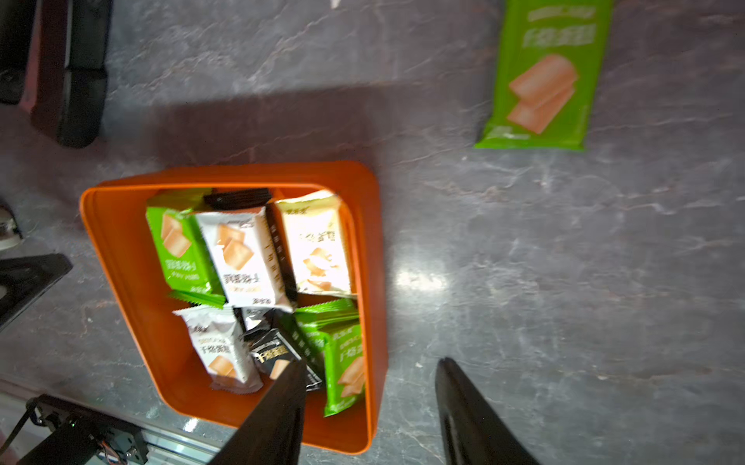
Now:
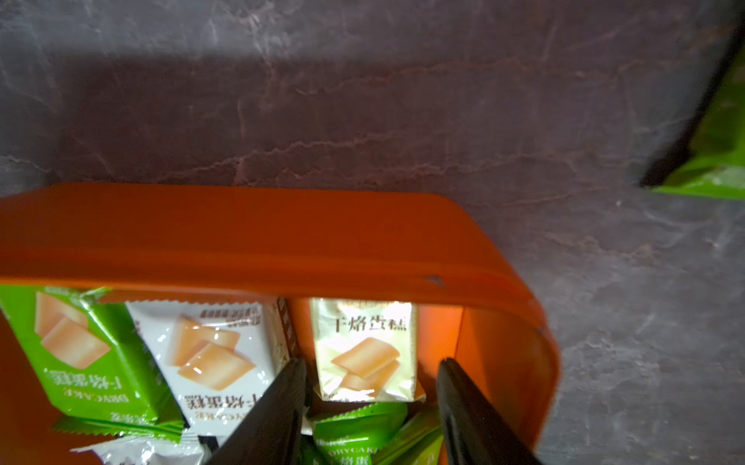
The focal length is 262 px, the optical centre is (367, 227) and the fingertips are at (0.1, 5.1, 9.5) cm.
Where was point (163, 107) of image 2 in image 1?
[216, 125]
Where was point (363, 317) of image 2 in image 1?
[313, 233]
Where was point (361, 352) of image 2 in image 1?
[314, 256]
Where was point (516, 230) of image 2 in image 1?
[404, 180]
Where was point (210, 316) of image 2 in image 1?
[232, 222]
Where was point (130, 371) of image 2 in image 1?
[199, 258]
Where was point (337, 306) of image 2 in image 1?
[296, 222]
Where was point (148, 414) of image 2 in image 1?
[207, 286]
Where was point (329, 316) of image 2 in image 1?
[295, 231]
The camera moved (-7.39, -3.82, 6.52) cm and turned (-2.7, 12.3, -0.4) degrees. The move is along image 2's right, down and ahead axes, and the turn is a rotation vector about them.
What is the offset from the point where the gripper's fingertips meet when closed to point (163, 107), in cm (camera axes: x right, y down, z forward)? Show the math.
Match in image 1: (216, 125)
Lens distortion: small
Corrected for the turn = (216, 125) rotated by (2.7, -12.3, 0.4) degrees = (125, 90)
Disparity in x = 125 - 163 = -38 px
Pixels from centre = 125 - 367 = -242 px
Depth = (focal length * move right - pixels from centre * move ahead) / disparity = (262 * (-7.39) - (-242) * 6.52) / (-38) = (-1936.18 - (-1577.84)) / (-38) = -358.34 / (-38) = 9.4 cm
Right of the camera: about -7.3 cm
Down from the camera: about -4.1 cm
From the fingertips = (right, down, depth) - fingertips = (-7.3, -4.1, 9.4) - (0.1, 5.1, 9.5) = (-7.4, -9.2, -0.1) cm
Between the fingers? no
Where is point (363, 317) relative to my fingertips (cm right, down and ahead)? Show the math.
Match in image 1: (313, 233)
Lens distortion: small
Corrected for the turn = (313, 233) rotated by (2.7, -12.3, 0.4) degrees = (251, 220)
Disparity in x = 251 - 363 = -112 px
Pixels from centre = 251 - 367 = -116 px
Depth = (focal length * move right - pixels from centre * move ahead) / disparity = (262 * (-7.39) - (-116) * 6.52) / (-112) = (-1936.18 - (-756.32)) / (-112) = -1179.86 / (-112) = 10.5 cm
Right of the camera: about -0.2 cm
Down from the camera: about 3.3 cm
From the fingertips = (right, down, depth) - fingertips = (-0.2, 3.3, 10.5) - (0.1, 5.1, 9.5) = (-0.3, -1.8, 1.0) cm
Between the fingers? no
